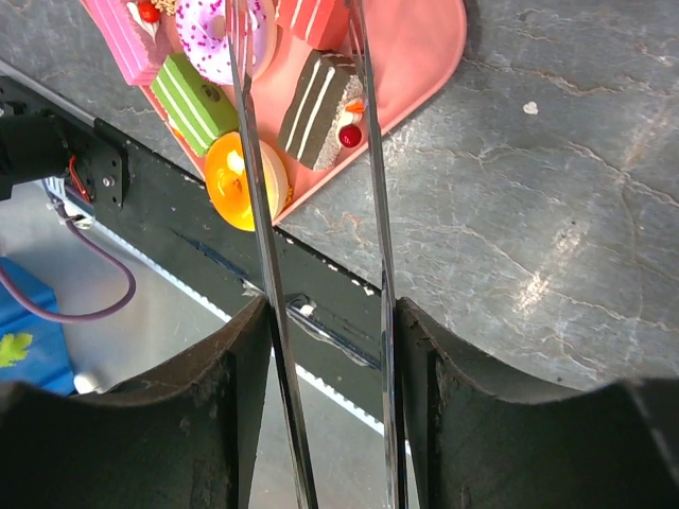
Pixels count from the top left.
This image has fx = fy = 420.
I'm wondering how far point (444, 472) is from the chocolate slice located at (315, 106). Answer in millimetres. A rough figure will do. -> Approximately 212 millimetres.
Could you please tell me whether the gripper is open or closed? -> Open
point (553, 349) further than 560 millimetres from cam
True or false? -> False.
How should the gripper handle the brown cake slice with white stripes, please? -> Grip its sides gently, without squashing it
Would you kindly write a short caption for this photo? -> Gripper reaching towards colourful toy-like sweets
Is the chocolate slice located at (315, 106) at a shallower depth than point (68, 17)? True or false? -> True.
